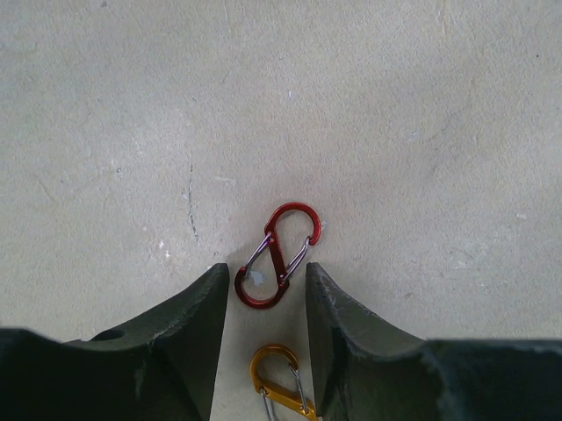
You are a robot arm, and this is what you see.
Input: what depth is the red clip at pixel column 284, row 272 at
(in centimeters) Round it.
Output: Roughly 15 cm
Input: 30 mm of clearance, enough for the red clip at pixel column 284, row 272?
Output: Yes
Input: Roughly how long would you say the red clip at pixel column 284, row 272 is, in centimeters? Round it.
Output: Roughly 5 cm
